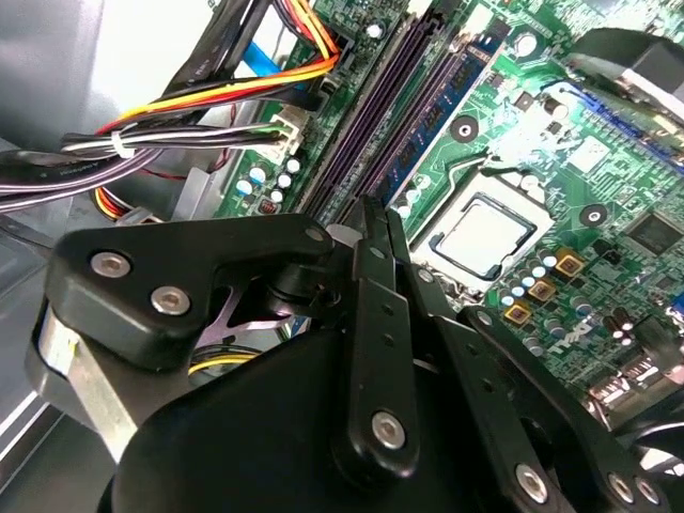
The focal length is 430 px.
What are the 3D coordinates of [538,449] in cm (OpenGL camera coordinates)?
(4.6, -4.6, -9.8)

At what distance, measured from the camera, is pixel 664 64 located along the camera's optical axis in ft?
0.342

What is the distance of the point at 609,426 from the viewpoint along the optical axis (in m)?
0.236

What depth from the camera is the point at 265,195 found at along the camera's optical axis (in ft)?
0.680

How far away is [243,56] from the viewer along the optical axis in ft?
0.456

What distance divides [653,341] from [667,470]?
0.061m

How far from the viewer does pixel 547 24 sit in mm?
160

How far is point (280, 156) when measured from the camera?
0.583 feet

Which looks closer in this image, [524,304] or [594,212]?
[594,212]

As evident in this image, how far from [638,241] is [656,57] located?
0.121 m

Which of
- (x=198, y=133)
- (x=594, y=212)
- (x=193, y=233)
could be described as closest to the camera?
(x=193, y=233)

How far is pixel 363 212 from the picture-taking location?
0.513ft

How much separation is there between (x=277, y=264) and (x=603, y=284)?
186 mm

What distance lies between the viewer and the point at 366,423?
0.063m

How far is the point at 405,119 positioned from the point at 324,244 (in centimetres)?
8.9

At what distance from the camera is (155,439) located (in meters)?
0.056

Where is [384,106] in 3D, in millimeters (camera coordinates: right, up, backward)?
(18, 62, -178)

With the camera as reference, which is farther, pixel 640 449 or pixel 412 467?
pixel 640 449

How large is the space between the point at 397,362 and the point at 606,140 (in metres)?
0.159

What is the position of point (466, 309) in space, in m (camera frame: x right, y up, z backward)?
(0.038, -0.017, -0.127)

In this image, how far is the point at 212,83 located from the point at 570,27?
0.442 feet

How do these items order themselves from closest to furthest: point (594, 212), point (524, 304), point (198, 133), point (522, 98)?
point (198, 133)
point (522, 98)
point (594, 212)
point (524, 304)

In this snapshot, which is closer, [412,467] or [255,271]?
[412,467]
